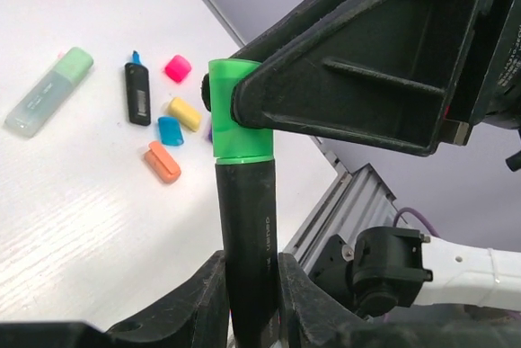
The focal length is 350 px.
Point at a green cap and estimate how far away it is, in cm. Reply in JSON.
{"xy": [75, 63], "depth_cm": 35.4}
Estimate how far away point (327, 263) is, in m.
0.499
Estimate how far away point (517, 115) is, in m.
0.194
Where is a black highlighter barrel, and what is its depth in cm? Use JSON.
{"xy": [245, 184], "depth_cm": 12.2}
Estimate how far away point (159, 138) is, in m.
0.405
